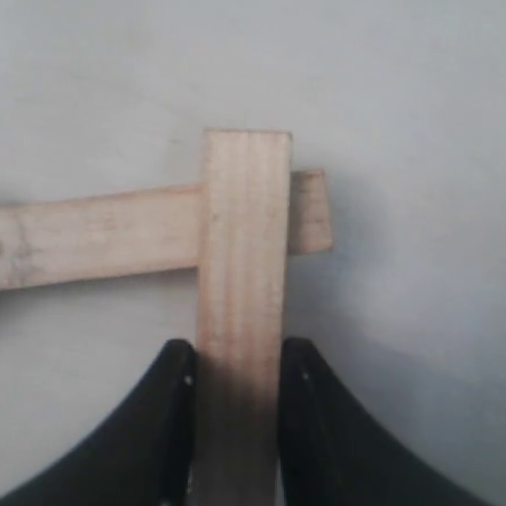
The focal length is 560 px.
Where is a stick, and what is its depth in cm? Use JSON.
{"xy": [245, 205], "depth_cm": 9.9}
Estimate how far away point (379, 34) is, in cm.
14.3
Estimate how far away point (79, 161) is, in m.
0.139
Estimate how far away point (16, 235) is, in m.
0.112
